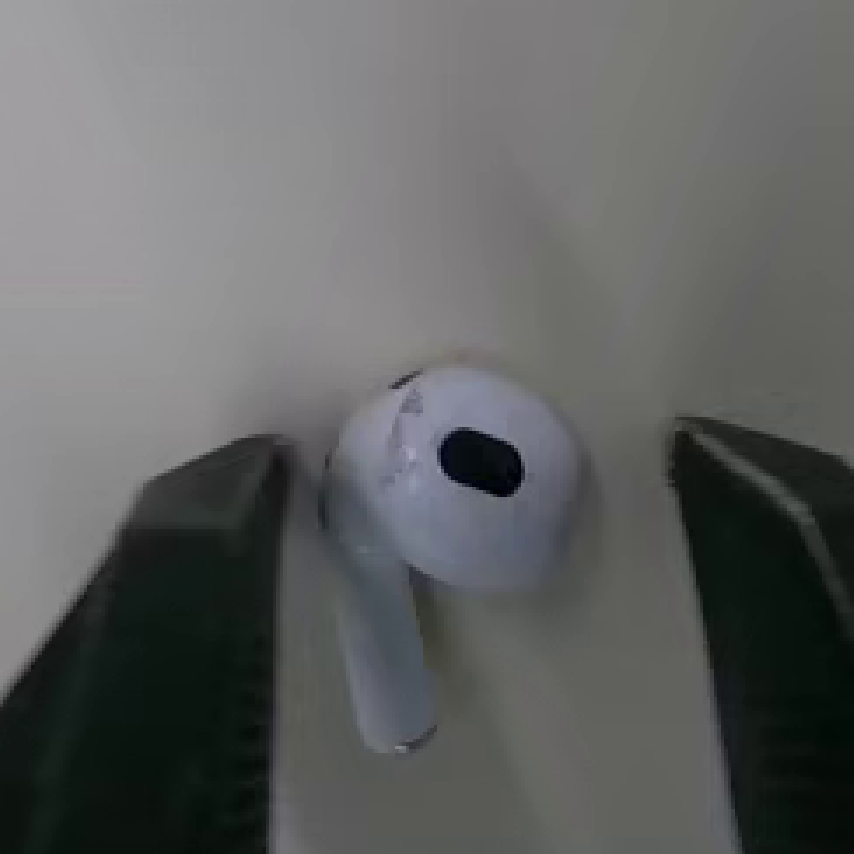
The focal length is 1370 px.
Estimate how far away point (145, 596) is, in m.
0.075
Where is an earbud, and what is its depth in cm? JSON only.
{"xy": [456, 470], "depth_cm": 9.9}
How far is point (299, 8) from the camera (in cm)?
9.3
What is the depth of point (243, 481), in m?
0.086
